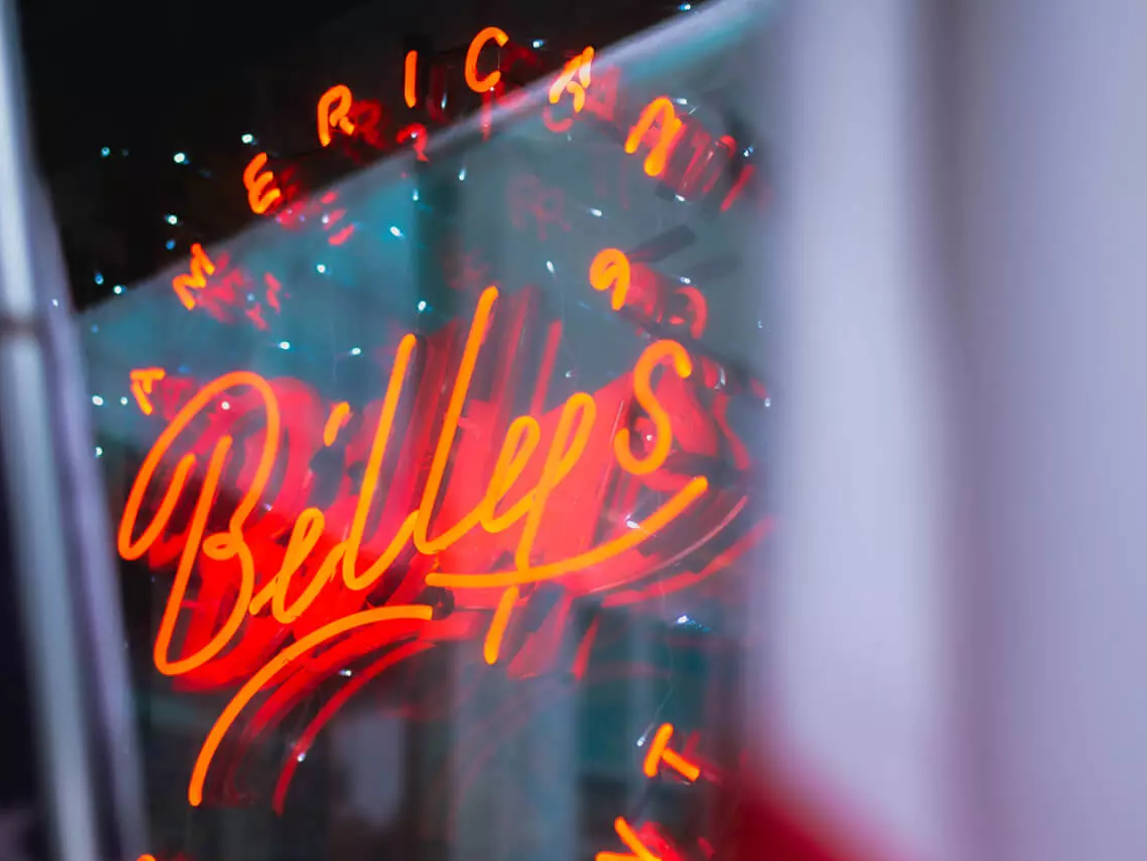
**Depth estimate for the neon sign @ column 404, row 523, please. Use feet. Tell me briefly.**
The camera sees the neon sign @ column 404, row 523 at a depth of 4.5ft.

